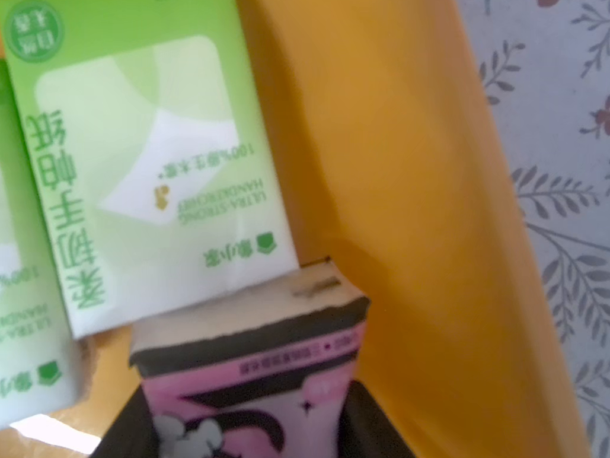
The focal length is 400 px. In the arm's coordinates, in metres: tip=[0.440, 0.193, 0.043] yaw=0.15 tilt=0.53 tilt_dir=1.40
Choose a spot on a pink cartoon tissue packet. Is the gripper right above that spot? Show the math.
Pink cartoon tissue packet: pixel (240, 445)
Where the gripper would land: (252, 406)
Gap right in the picture ≈ -0.006 m
Gap up in the picture ≈ 0.004 m
Picture right, in the arm's axes = (cos(yaw), sin(yaw)) = (cos(0.15), sin(0.15)) = (0.989, 0.149)
Picture up, in the arm's axes = (-sin(yaw), cos(yaw)) = (-0.149, 0.989)
Move = gap right * picture right + gap up * picture up = -0.006 * (0.989, 0.149) + 0.004 * (-0.149, 0.989) = (-0.007, 0.003) m
Goal = tip + move = (0.440, 0.193) + (-0.007, 0.003) = (0.433, 0.196) m
Length of the move = sqrt((-0.007)^2 + 0.003^2) = 0.008 m
Lined up (within 0.02 m)? 0.008 < 0.02, so yes
